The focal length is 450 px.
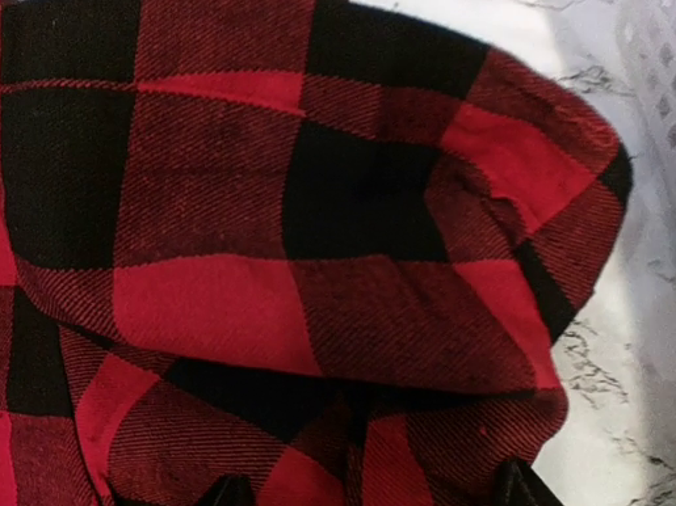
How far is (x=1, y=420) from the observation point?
10.9cm

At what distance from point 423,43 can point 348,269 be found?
2.02 inches

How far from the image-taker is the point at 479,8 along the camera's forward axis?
0.147 m

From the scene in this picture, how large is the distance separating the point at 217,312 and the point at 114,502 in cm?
6.7

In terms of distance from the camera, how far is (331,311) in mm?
79

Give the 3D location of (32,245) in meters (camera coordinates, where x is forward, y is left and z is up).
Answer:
(0.084, 0.067, 0.002)

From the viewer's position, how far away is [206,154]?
9.0 centimetres

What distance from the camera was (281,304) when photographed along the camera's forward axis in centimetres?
8.0

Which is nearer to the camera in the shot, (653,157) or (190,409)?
(190,409)

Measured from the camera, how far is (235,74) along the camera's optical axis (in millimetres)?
89

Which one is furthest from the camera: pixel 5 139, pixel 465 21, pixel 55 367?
pixel 465 21

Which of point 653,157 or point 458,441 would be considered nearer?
point 458,441

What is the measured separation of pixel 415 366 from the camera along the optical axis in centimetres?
7.7

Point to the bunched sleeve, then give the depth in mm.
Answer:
(380,299), 82 mm

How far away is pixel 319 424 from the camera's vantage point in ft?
0.319

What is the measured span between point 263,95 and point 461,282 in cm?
5.8

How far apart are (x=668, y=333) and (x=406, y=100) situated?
0.110m

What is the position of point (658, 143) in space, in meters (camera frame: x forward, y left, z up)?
(0.123, -0.107, 0.038)
